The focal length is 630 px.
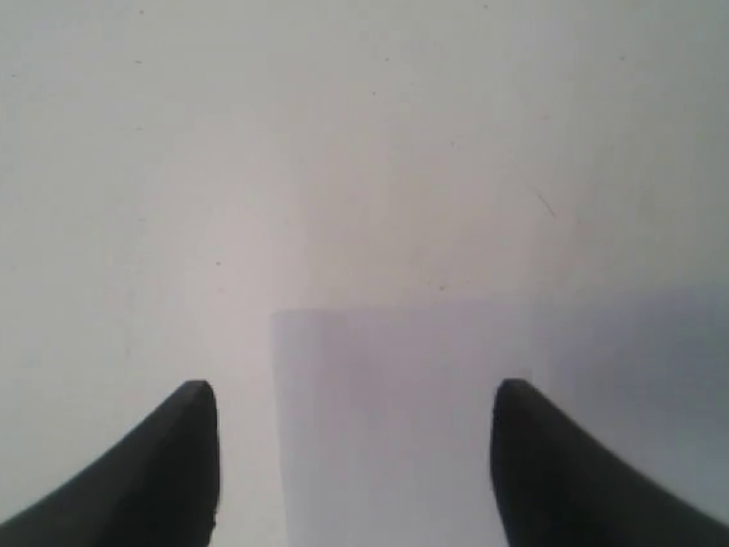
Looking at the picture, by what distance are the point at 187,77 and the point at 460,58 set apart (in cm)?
7.4

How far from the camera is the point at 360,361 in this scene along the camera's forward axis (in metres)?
0.165

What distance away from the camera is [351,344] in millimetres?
165

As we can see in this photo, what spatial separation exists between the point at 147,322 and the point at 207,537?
77 millimetres

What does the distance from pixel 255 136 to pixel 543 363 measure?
0.095 metres

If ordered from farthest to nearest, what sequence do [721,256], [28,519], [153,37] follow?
[153,37], [721,256], [28,519]

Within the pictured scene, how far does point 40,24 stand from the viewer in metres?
0.177

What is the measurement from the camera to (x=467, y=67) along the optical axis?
0.159 metres

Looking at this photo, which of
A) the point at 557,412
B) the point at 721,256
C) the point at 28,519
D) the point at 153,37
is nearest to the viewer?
the point at 28,519

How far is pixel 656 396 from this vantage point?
0.153 metres

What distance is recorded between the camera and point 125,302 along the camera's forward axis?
17.5 cm

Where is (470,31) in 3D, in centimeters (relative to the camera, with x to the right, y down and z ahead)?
(2.7, -6.1, 15.8)

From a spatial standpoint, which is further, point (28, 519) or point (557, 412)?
point (557, 412)

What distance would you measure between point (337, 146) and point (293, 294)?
0.041 meters

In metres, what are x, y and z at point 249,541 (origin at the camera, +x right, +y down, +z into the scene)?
(-0.031, 0.071, 0.170)

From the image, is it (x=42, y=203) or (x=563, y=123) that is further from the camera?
(x=42, y=203)

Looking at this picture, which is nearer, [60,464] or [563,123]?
[563,123]

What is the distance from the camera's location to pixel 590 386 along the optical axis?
15.6 cm

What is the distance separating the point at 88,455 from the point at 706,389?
16.1 cm

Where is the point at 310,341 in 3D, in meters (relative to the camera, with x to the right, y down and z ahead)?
(-0.014, 0.018, 0.167)

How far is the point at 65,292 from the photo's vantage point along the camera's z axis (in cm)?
17.8

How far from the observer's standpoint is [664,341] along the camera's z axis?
153mm

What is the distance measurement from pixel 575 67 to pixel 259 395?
11.6 centimetres
